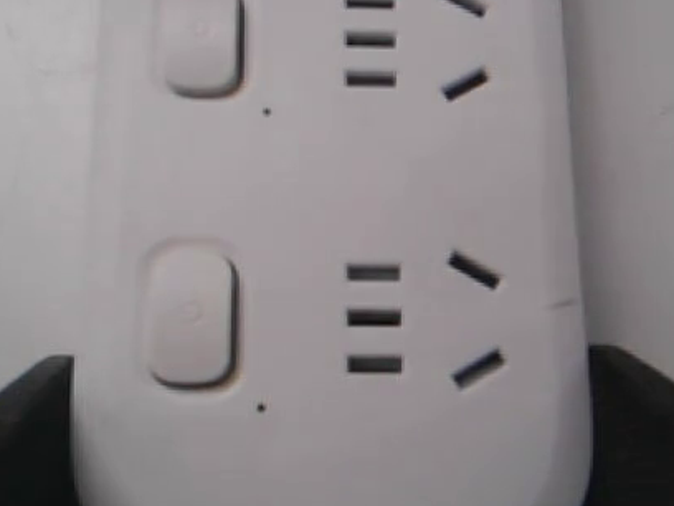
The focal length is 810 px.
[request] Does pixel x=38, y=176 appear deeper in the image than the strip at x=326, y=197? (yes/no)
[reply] Yes
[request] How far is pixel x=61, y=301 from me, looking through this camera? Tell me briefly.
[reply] The camera sees pixel x=61, y=301 at a depth of 13.6 centimetres.
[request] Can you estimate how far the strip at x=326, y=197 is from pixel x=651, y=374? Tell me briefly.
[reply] The distance of pixel x=651, y=374 from the strip at x=326, y=197 is about 4.9 centimetres.
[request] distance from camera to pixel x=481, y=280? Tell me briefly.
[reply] The distance from the camera to pixel x=481, y=280 is 10.9 centimetres.
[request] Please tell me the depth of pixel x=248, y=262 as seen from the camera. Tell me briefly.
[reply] The depth of pixel x=248, y=262 is 10.5 centimetres.
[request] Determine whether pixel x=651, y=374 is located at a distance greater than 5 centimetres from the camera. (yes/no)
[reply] Yes
